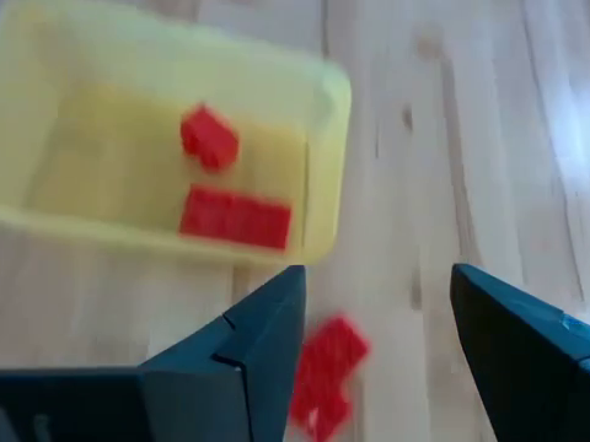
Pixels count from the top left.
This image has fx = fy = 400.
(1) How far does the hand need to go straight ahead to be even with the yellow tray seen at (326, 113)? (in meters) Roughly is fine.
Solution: 0.18 meters
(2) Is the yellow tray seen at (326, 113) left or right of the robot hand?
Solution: left
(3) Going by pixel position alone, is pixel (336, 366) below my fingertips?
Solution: yes
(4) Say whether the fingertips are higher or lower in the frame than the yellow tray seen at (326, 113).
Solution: lower
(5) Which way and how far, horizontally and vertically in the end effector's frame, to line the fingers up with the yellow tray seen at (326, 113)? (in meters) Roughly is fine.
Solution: 0.03 meters to the left and 0.03 meters up
